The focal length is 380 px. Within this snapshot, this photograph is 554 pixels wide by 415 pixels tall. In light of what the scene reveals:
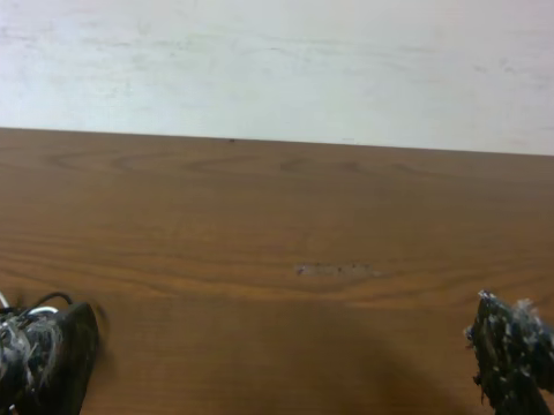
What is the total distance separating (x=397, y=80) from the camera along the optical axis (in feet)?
1.749

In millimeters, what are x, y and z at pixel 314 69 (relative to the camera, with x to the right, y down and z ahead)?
(53, -195, 527)

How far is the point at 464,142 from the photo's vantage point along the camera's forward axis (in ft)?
1.903

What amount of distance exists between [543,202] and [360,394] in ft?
1.266

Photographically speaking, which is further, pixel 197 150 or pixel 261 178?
pixel 197 150

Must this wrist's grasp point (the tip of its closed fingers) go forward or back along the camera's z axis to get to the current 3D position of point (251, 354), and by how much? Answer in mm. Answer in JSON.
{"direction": "forward", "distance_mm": 181}

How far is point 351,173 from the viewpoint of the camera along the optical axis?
0.522m

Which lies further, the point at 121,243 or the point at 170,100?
the point at 170,100

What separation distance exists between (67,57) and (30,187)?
0.665ft

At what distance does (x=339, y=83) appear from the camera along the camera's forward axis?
1.760 feet

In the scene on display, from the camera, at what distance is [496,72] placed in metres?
0.525

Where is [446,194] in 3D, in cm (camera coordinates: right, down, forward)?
(21.9, -1.7, 48.4)

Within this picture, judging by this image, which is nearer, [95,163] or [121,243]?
[121,243]

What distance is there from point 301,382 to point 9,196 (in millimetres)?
398

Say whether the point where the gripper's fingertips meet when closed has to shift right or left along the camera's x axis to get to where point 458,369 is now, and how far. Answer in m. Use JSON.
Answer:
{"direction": "right", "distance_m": 0.133}

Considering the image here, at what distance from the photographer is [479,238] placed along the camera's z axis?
16.03 inches

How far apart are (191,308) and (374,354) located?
5.90 inches

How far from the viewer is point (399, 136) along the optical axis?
578 mm

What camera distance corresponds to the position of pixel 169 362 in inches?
10.55

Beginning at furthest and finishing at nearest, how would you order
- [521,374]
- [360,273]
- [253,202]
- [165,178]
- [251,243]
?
[165,178] → [253,202] → [251,243] → [360,273] → [521,374]

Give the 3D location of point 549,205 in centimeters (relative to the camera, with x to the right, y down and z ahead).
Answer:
(34.7, -0.2, 47.2)

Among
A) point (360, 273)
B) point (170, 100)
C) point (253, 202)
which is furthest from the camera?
point (170, 100)

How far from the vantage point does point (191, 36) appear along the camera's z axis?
507 mm

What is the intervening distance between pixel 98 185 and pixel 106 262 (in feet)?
0.498

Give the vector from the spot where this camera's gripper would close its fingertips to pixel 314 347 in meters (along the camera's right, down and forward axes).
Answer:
(0.029, 0.072, 0.189)

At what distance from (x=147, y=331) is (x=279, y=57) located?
0.396 m

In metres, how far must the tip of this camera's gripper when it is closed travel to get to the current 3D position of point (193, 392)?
0.187
